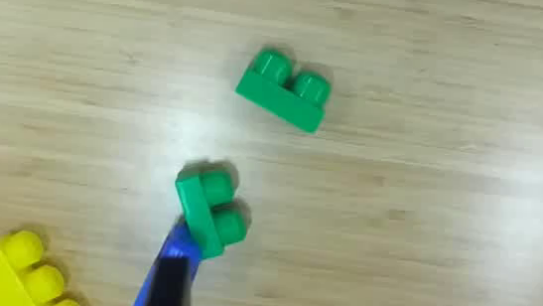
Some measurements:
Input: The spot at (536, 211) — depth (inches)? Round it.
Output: Maybe 22 in.
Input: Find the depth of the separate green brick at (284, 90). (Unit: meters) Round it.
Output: Looks like 0.50 m.
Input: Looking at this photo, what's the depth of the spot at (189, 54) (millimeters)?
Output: Somewhere near 532 mm.
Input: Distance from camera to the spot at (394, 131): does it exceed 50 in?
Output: No
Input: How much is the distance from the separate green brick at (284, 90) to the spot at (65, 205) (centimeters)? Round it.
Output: It's about 20 cm.
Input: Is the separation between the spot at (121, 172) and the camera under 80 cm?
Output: Yes
